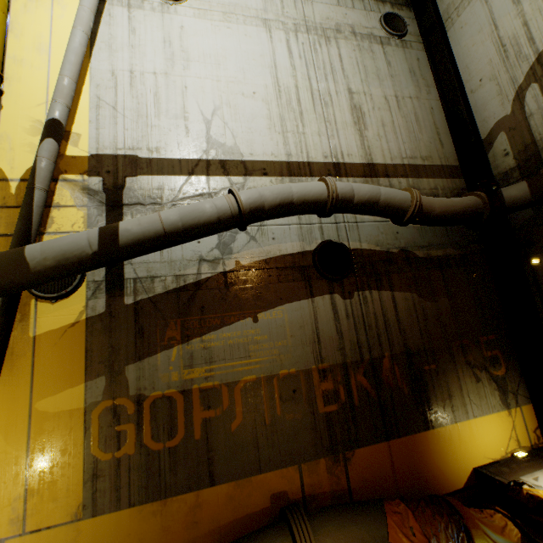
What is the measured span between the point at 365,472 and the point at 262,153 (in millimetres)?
6059

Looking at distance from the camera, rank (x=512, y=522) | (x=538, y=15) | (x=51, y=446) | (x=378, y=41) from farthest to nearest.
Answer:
(x=378, y=41) → (x=538, y=15) → (x=512, y=522) → (x=51, y=446)

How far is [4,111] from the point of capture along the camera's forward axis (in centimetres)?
459

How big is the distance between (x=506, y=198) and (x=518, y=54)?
322 centimetres

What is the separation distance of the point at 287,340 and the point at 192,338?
160 cm

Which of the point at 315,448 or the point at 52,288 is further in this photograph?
the point at 315,448

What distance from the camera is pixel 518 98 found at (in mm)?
5539

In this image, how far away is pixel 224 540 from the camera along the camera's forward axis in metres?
3.88

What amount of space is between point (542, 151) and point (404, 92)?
10.9 ft

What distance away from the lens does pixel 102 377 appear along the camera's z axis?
4.01m

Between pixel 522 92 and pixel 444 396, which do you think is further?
pixel 522 92

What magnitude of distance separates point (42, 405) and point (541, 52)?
33.9 ft

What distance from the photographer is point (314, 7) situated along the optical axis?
22.4 ft

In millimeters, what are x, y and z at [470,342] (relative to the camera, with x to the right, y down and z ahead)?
(4068, 1448, 5551)

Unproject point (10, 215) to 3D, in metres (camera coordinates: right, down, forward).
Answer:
(-4.08, -0.88, 4.24)

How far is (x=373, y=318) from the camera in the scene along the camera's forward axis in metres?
5.20

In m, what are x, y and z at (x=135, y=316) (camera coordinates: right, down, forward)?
(-2.16, 0.72, 4.30)

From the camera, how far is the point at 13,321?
12.0 ft

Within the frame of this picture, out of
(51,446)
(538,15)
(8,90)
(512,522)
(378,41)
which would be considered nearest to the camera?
(51,446)

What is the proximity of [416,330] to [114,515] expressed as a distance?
566cm

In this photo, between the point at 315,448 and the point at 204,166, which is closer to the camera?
the point at 315,448

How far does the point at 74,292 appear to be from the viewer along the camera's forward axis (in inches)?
164

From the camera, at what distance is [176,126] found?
522cm
